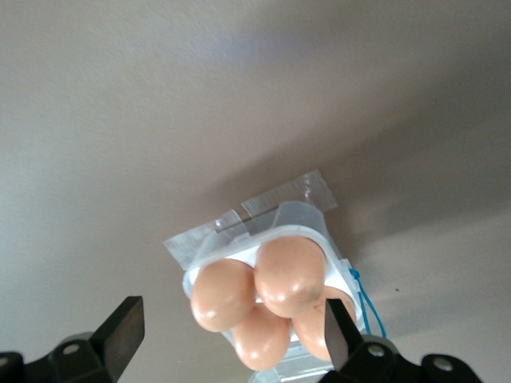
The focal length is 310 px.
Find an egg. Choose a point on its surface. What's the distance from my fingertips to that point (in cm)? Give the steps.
Where the fingertips would meet: at (237, 305), depth ≈ 16.4 cm
Egg: at (222, 299), depth ≈ 18.0 cm
Forward = object depth - fingertip depth = 18.0 - 16.4 = 1.6 cm
Right of the fingertips ≈ -1.0 cm
Down from the fingertips ≈ 0.3 cm
Straight-line distance = √(forward² + right² + down²) = √(1.6² + (-1.0)² + 0.3²) = 1.9 cm
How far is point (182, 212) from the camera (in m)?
0.223
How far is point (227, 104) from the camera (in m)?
0.179
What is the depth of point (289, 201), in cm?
20.5
